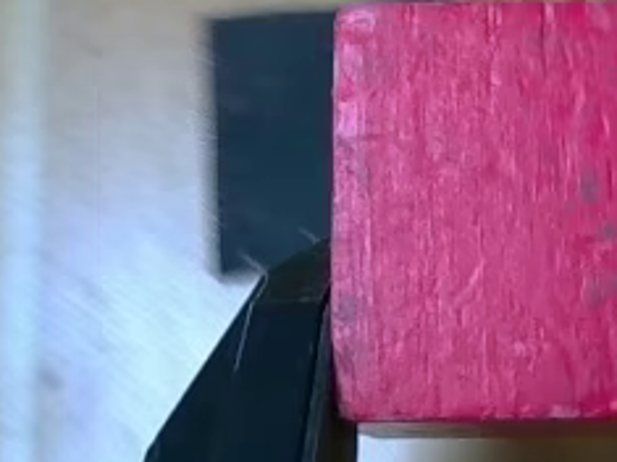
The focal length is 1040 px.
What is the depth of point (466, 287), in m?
0.10
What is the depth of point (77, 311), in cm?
17.6
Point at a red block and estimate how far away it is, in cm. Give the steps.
Position in the image: (550, 200)
Edge pixels: (546, 1), (555, 418)
Size in the image = sqrt((555 - 546)**2 + (418 - 1)**2) = 417 px
Physical size ~ 4.0 cm
Depth = focal length * physical size / size in the image = 1040 * 4.0 / 417 = 10.0 cm
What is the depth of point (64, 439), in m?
0.17
